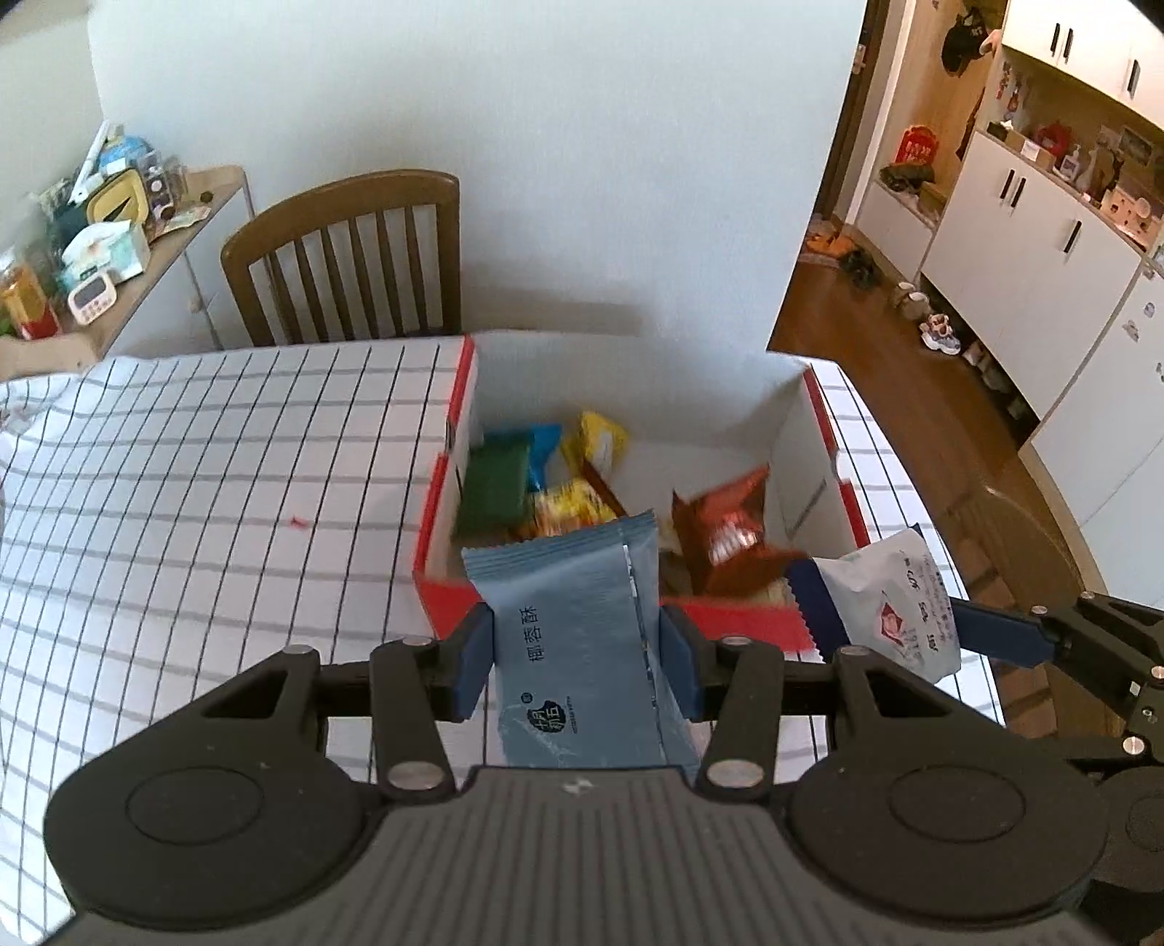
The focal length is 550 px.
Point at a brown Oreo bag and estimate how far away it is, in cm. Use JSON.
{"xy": [729, 559], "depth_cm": 33.6}
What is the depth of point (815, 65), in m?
0.78
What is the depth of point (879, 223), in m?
2.25
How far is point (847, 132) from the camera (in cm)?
214.6
